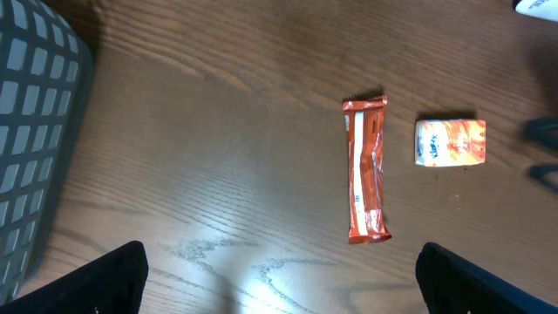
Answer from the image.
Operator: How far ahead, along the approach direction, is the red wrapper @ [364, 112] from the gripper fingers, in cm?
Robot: About 26.1 cm along the axis.
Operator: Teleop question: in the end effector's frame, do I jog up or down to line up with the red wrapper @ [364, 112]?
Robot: It's down in the gripper's frame.
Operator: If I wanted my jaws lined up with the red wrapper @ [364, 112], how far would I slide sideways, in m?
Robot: Approximately 0.102 m right.
